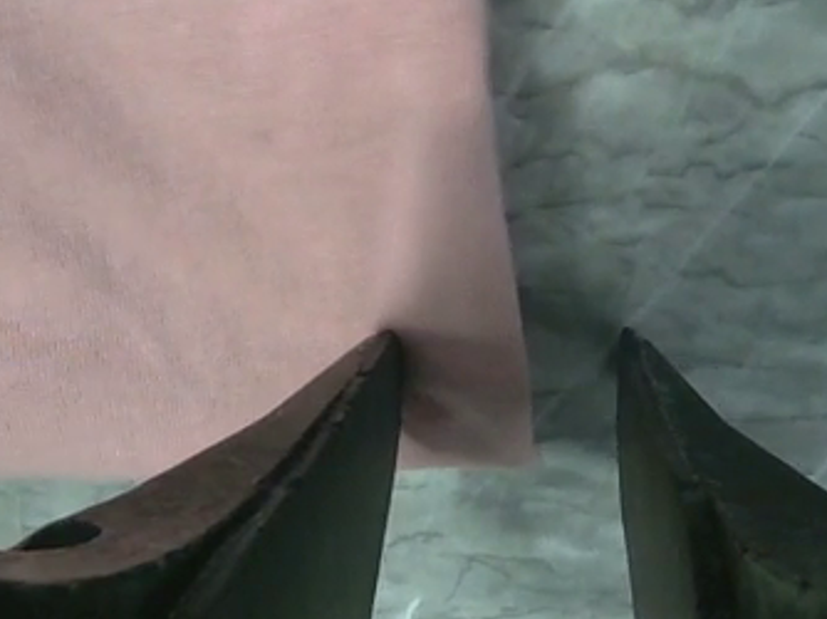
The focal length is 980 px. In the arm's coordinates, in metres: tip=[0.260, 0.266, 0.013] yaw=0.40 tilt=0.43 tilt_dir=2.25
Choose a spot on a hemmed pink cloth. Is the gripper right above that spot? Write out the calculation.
Hemmed pink cloth: at (110, 117)
Where the gripper would land: (507, 359)
Offset right in the picture ≈ -0.057 m
Offset up in the picture ≈ 0.038 m
Picture right, in the arm's axes = (cos(yaw), sin(yaw)) = (cos(0.40), sin(0.40)) = (0.921, 0.389)
Picture up, in the arm's axes = (-sin(yaw), cos(yaw)) = (-0.389, 0.921)
Move = offset right * picture right + offset up * picture up = -0.057 * (0.921, 0.389) + 0.038 * (-0.389, 0.921) = (-0.067, 0.013) m
Goal = tip + move = (0.260, 0.266) + (-0.067, 0.013) = (0.193, 0.279) m
Distance to move = sqrt((-0.067)^2 + 0.013^2) = 0.068 m
Lined up (within 0.02 m)? 0.068 >= 0.02, so no
